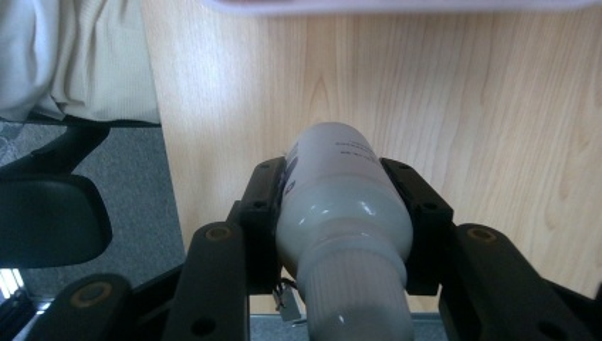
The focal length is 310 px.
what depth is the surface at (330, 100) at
240 mm.
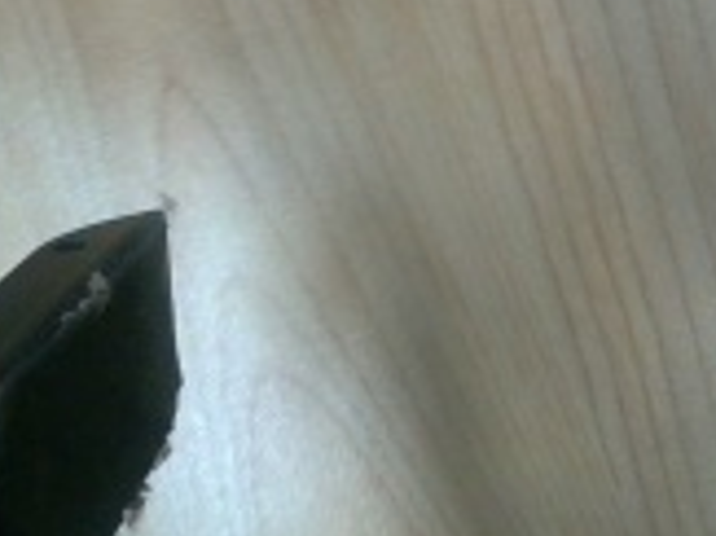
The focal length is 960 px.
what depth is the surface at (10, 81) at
148 mm.
